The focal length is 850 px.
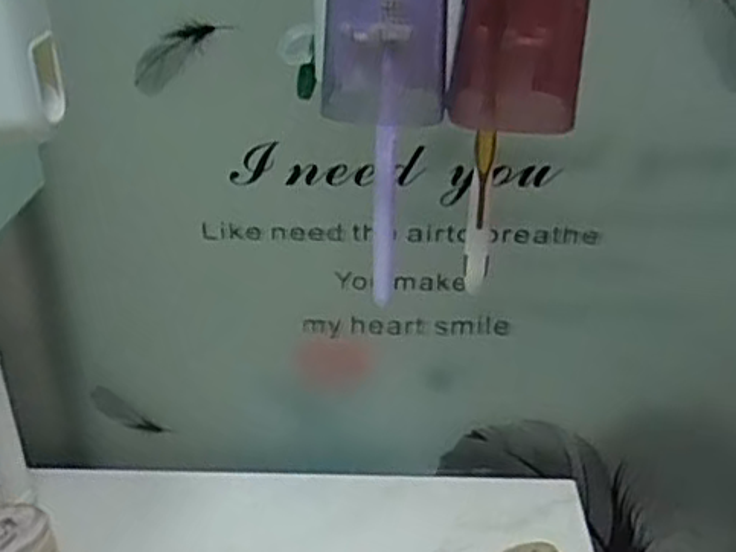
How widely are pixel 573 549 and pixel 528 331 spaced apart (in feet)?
0.554

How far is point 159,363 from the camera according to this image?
715mm

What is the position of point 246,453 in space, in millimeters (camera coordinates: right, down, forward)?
(-107, 155, 741)

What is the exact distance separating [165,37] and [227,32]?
0.151ft

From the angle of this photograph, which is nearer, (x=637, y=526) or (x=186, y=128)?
(x=186, y=128)

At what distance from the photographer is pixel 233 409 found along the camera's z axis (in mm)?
728

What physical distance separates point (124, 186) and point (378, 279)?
0.733ft

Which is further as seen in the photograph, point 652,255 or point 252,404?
point 252,404

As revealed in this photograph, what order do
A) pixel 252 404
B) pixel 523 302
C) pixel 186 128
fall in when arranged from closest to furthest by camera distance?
pixel 186 128 < pixel 523 302 < pixel 252 404

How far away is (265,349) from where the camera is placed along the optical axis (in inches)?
27.45

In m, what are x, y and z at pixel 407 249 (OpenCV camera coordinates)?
(0.029, -0.020, 0.633)

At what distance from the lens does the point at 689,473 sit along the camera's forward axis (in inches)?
28.78

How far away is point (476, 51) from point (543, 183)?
0.168 m

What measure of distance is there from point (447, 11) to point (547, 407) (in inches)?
14.80

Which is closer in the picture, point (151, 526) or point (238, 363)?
point (151, 526)

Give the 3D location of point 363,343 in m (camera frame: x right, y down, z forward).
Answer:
(-0.004, 0.054, 0.675)

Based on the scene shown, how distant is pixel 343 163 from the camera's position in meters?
0.598

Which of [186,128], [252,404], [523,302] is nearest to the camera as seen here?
[186,128]

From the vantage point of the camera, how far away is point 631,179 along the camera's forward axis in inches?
24.45

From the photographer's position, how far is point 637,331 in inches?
26.73

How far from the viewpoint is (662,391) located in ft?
2.294

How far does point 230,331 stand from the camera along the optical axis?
692 mm

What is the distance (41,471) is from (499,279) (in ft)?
1.366
